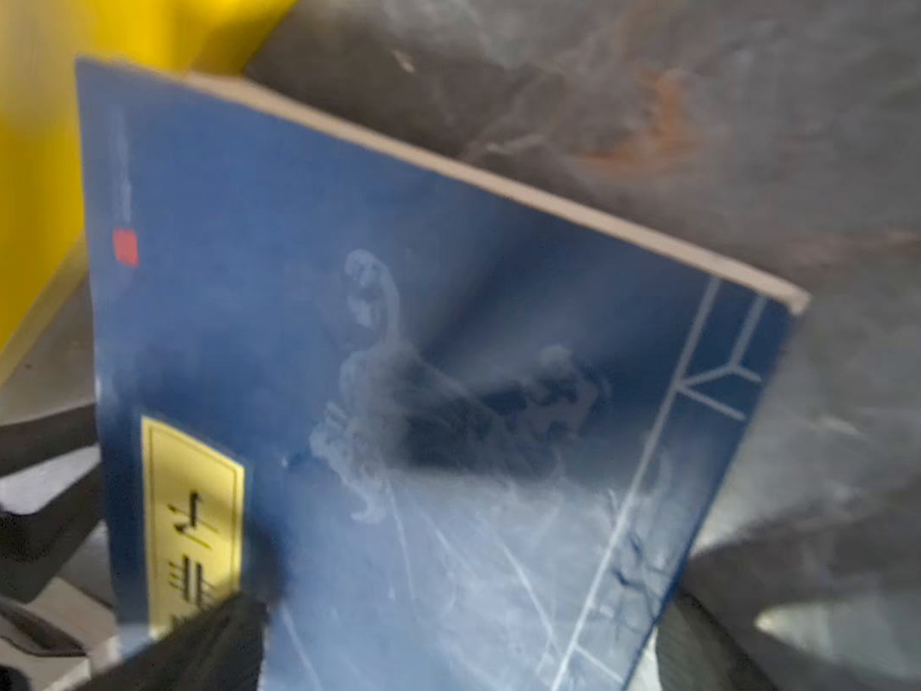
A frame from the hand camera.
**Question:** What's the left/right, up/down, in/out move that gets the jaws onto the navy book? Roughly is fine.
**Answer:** Travel 2 mm to the left, 34 mm up and 17 mm forward.

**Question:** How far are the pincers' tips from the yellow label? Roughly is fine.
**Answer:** Roughly 69 mm.

